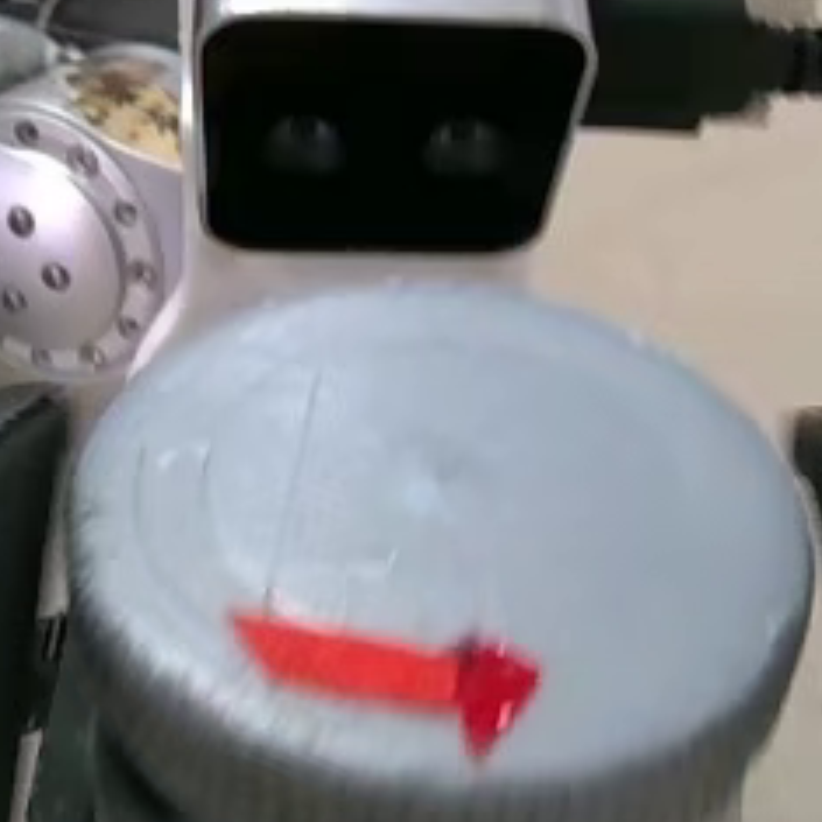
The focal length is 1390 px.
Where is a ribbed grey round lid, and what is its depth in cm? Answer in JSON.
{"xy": [358, 501], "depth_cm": 7.9}
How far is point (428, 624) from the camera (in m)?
0.07
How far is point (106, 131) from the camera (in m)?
0.26
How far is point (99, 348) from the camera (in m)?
0.28
